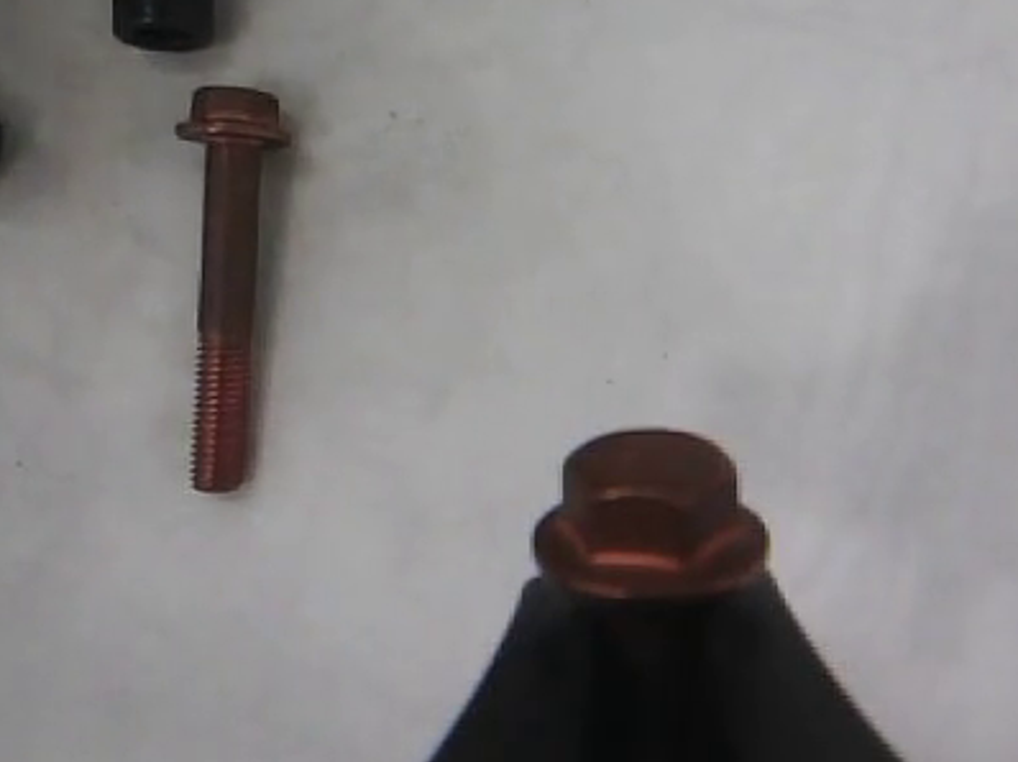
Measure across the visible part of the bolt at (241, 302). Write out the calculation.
True size ≈ 7.2 cm
Edges: (232, 87), (248, 467)
Size in the image = √((248 − 232)² + (467 − 87)²) = 380 px
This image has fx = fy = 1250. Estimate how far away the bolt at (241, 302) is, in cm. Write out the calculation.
Distance = focal length × true size / size in the image = 1250 × 7.2 / 380 = 23.7 cm
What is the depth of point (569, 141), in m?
0.241
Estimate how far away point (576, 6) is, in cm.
24.4
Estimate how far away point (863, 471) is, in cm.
23.2
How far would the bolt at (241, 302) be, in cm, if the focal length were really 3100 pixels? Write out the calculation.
Distance = focal length × true size / size in the image = 3100 × 7.2 / 380 = 58.7 cm
